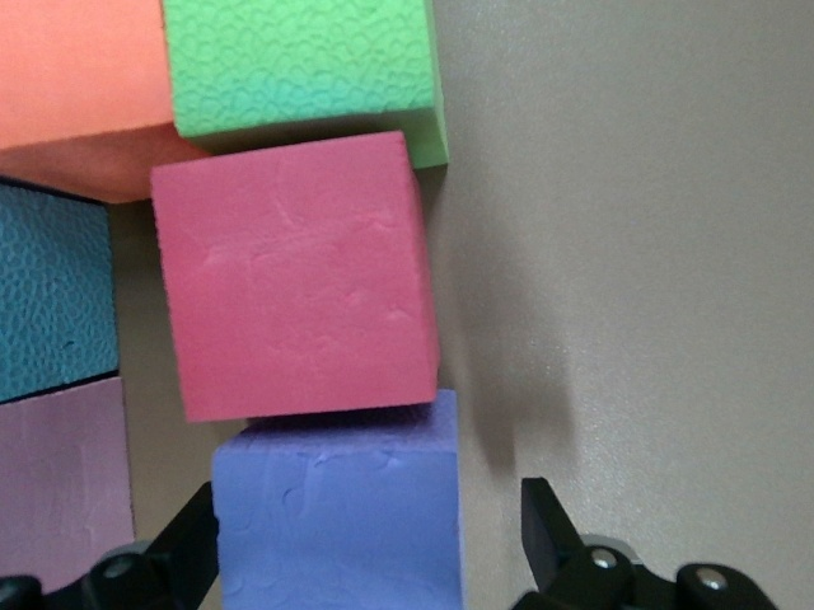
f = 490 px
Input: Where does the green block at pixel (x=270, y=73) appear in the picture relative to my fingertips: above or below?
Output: above
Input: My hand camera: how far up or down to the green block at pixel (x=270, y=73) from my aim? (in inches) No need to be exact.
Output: up 5
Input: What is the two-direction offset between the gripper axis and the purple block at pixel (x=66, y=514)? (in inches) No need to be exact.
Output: left 4, down 0
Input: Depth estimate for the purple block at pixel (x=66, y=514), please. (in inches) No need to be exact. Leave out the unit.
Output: 6
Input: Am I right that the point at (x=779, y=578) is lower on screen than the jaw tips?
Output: yes
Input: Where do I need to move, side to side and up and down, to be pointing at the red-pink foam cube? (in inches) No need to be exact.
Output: left 1, up 3
